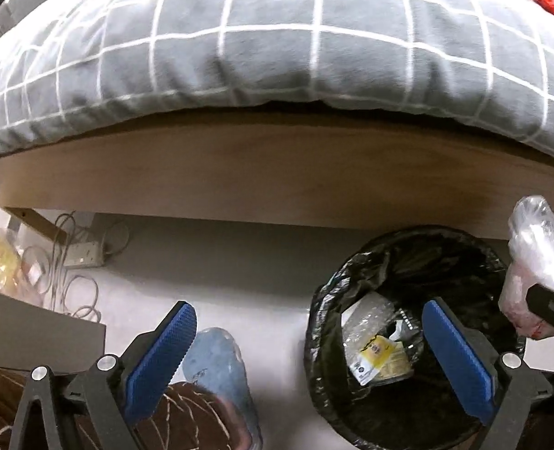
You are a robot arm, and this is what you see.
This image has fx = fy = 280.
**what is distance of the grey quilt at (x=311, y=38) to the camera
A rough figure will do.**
11 cm

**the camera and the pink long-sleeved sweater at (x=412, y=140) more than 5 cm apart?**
not in this picture

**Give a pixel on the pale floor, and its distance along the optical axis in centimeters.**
(x=219, y=266), 59 cm

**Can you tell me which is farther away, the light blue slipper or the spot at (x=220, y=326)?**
the spot at (x=220, y=326)

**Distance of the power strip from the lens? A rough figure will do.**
61 cm

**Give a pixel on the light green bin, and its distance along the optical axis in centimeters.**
no light green bin in view

